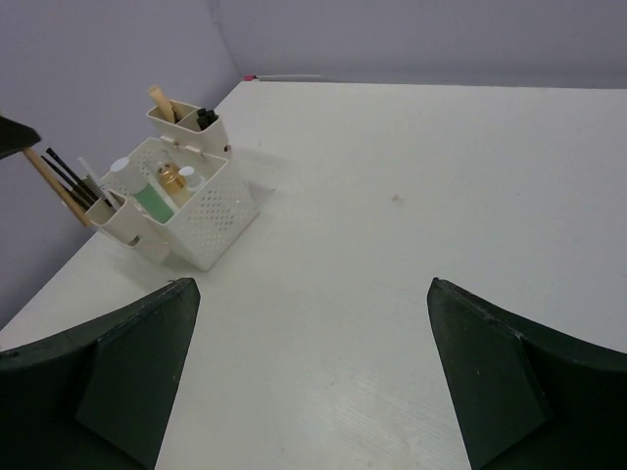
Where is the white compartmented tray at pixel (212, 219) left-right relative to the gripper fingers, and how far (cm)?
12.9 cm to the left.
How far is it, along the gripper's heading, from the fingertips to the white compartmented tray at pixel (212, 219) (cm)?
26.0 cm.
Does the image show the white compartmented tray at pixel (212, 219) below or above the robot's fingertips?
Above.
